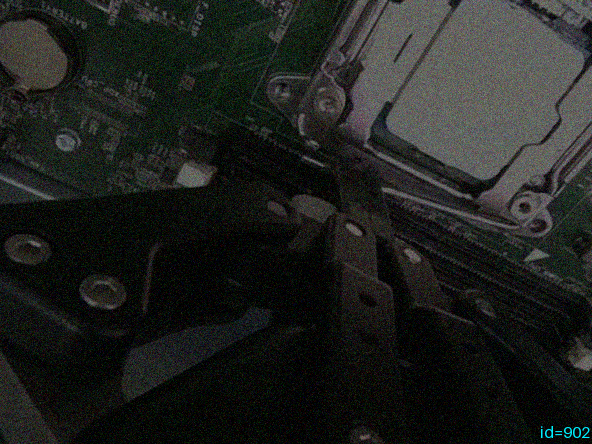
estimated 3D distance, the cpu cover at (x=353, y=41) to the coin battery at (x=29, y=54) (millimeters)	89
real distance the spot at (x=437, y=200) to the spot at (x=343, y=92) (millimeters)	47
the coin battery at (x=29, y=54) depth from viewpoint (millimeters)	145
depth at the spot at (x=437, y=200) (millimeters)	164
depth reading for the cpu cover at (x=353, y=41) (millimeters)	137
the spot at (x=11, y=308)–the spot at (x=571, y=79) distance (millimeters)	140
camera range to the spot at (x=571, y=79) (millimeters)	137
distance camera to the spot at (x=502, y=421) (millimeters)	77
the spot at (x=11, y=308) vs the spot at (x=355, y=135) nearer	spot at (x=11, y=308)
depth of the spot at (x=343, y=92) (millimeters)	144
